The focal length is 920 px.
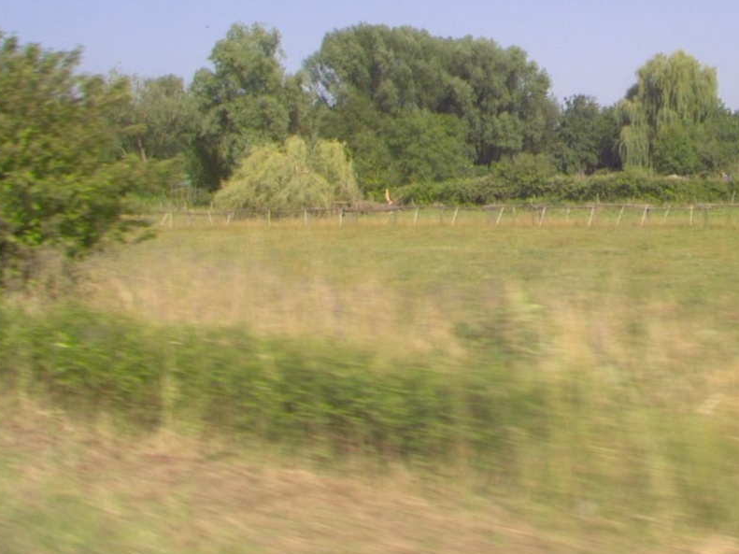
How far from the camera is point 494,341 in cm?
641

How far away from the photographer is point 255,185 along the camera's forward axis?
2782 inches

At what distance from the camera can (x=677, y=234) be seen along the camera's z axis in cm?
3952

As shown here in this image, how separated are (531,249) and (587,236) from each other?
5.98 metres

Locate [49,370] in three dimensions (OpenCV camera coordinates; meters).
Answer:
(-2.41, 0.67, 7.87)

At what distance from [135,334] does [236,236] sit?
46.3 m

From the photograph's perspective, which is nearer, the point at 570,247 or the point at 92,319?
the point at 92,319

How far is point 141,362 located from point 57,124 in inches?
221

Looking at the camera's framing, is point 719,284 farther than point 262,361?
Yes

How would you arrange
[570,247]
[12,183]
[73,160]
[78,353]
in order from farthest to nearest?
[570,247]
[73,160]
[12,183]
[78,353]

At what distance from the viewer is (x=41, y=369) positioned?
8140mm

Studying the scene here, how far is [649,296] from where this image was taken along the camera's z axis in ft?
69.3

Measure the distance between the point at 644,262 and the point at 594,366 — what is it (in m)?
16.6

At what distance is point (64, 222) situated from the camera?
11.6 metres

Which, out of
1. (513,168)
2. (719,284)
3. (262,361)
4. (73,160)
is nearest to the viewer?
(262,361)

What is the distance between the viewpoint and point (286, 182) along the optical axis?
7270cm

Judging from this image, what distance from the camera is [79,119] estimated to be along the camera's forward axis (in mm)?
12056

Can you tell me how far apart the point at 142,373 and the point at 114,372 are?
0.19 metres

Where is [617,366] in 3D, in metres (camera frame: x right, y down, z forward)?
(3.56, 1.26, 12.90)

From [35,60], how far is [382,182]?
226 ft

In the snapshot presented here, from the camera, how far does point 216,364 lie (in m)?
6.58

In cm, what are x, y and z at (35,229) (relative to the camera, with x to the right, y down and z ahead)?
(-367, -55, 1137)

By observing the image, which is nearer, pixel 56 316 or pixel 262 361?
pixel 262 361
